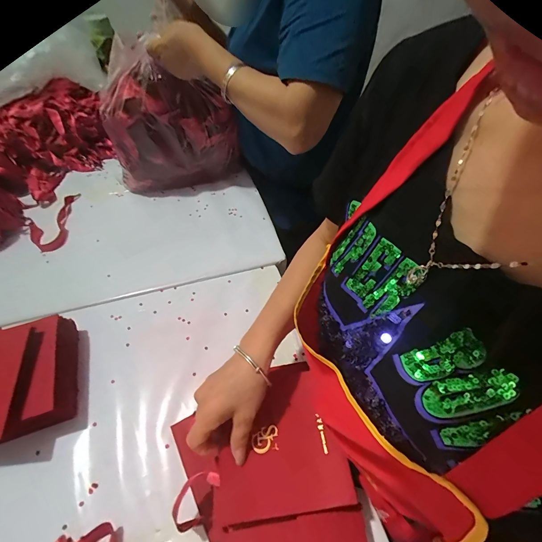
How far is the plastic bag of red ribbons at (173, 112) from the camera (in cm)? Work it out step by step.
Endpoints: (141, 39), (141, 193)
True span ~ 32.4 cm
Apparent span = 193 - 39 = 154 px
Focal length ~ 300 px
Depth = focal length * true span / apparent span = 300 * 32.4 / 154 = 63.1 cm
